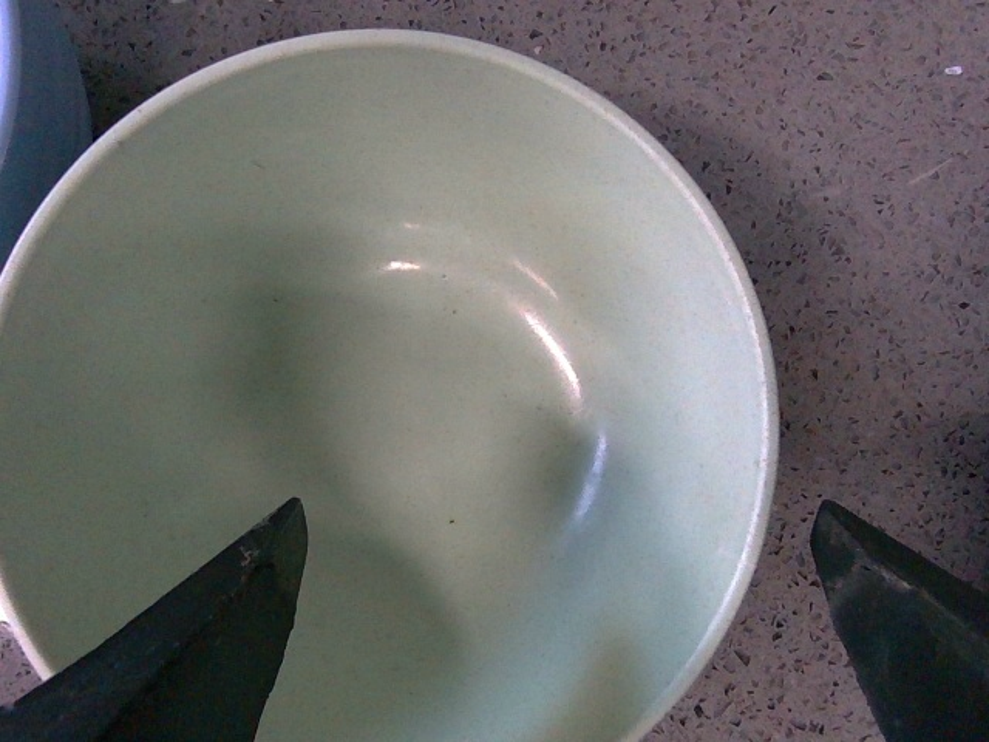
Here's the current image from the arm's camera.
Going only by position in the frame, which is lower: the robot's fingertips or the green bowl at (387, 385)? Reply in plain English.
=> In the frame, the robot's fingertips appear lower than the green bowl at (387, 385).
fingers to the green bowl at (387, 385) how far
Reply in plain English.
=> 2.7 inches away.
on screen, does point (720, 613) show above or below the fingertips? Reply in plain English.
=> Point (720, 613) appears below the fingertips in the image.
